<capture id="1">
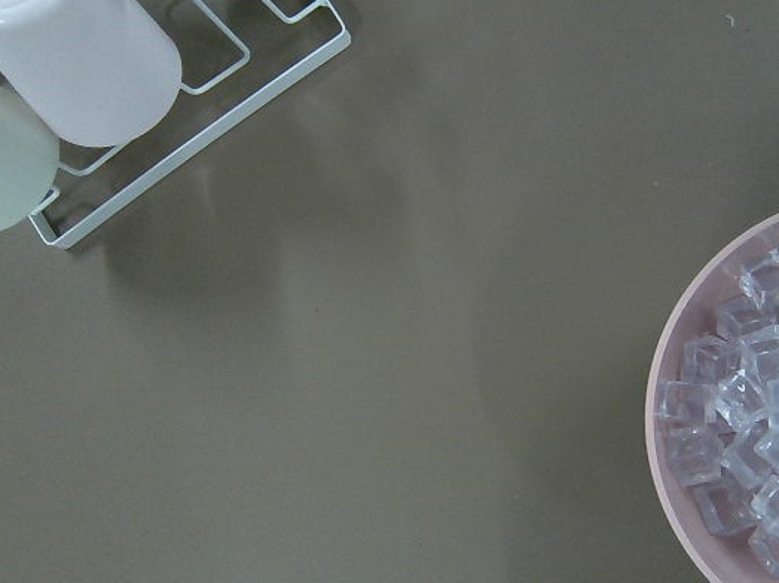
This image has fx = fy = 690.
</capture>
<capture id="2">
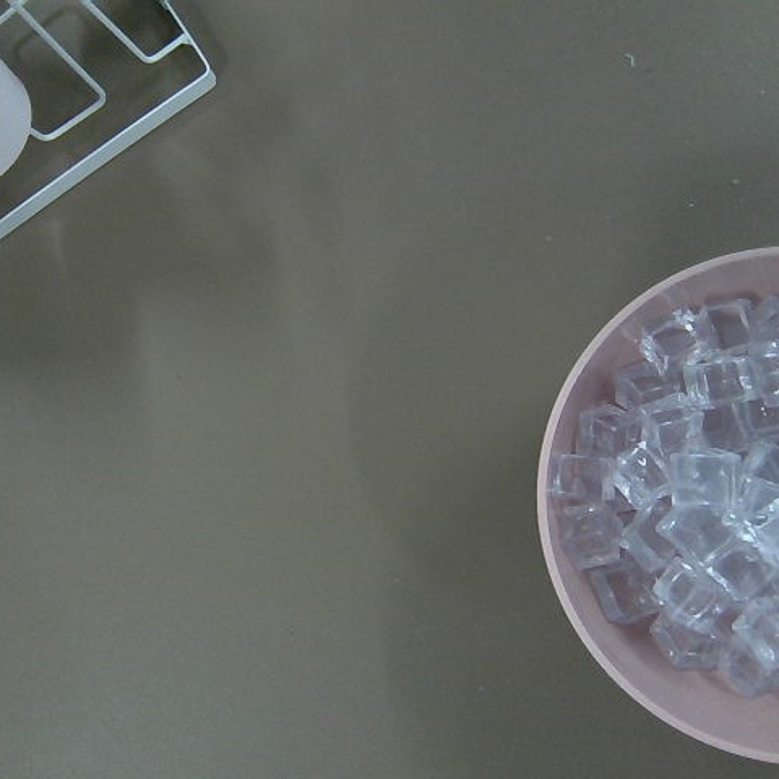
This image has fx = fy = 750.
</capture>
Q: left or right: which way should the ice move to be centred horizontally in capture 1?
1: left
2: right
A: 1
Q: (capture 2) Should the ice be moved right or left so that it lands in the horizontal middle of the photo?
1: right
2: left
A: 2
